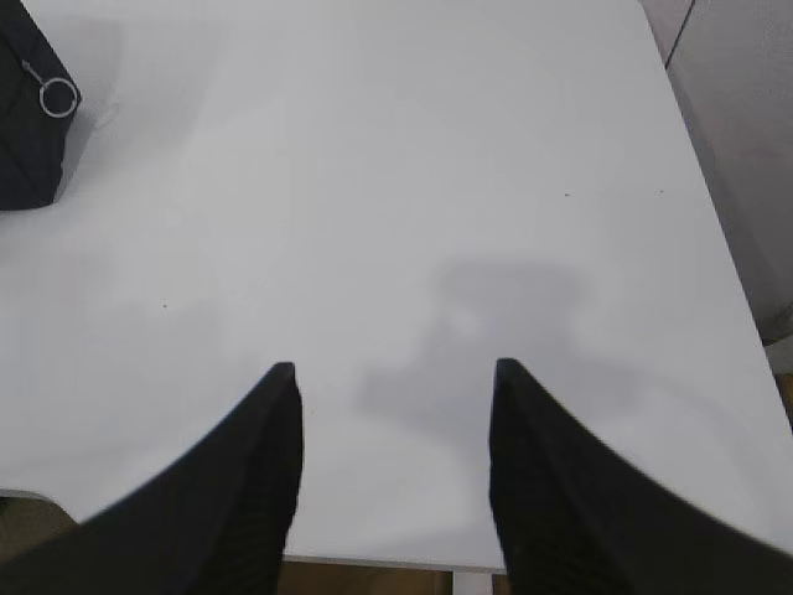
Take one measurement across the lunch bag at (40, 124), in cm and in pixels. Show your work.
Physical size ≈ 12.8 cm
Edges: (40, 31), (40, 207)
Size in the image = 207 - 31 = 176 px
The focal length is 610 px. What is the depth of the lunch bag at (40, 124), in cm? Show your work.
Distance = focal length · physical size / size in the image = 610 · 12.8 / 176 = 44.4 cm
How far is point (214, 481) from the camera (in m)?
0.077
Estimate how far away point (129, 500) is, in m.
0.073
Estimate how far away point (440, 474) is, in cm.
35.2
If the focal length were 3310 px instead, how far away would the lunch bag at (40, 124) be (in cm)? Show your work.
Distance = focal length · physical size / size in the image = 3310 · 12.8 / 176 = 240.7 cm
